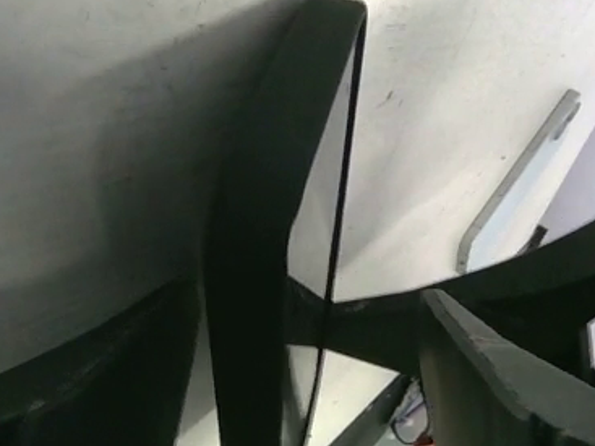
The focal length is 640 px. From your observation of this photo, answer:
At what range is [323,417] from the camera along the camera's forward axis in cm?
36.1

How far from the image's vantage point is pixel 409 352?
0.691ft

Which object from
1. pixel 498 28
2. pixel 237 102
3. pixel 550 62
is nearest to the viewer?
pixel 237 102

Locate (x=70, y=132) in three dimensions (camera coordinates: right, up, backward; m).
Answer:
(-0.035, 0.014, -0.099)

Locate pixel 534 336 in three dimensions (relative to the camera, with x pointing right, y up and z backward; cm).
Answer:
(7.1, -3.4, -18.6)

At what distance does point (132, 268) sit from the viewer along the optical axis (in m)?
0.13

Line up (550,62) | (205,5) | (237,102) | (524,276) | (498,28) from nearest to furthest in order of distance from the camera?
(205,5)
(237,102)
(524,276)
(498,28)
(550,62)

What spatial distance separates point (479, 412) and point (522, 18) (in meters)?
0.21

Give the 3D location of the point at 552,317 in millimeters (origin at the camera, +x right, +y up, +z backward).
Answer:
(73, -27, -179)

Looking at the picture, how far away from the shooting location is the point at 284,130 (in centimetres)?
10.3

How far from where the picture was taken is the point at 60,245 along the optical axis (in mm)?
111

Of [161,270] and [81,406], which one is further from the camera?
[161,270]

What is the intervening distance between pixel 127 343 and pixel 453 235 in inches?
12.09

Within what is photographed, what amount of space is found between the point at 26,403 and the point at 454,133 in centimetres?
22.2

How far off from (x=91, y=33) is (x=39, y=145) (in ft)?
0.06

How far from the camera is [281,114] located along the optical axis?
105mm

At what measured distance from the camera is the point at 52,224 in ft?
0.35

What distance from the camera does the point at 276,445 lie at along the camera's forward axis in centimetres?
13.4

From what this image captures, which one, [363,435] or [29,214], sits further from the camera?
[363,435]

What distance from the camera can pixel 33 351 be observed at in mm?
120

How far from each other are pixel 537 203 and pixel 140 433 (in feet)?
2.00
